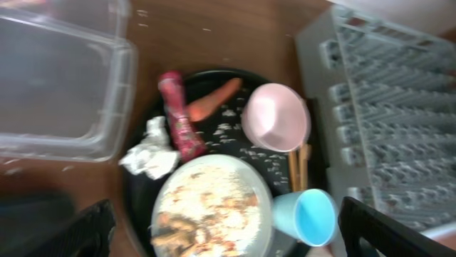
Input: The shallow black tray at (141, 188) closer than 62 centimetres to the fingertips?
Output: yep
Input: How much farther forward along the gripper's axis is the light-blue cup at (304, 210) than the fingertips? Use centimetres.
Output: 20.5 centimetres
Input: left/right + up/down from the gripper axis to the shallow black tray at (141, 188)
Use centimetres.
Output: left by 12.1 centimetres / down by 14.3 centimetres
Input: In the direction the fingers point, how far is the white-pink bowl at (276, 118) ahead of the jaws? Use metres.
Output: 0.339 metres
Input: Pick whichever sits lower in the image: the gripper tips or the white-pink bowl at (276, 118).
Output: the gripper tips
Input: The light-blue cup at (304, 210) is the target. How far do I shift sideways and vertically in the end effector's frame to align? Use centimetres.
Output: right by 12.3 centimetres / down by 20.9 centimetres
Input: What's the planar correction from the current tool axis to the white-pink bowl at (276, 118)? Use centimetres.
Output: right by 9.1 centimetres / down by 10.7 centimetres
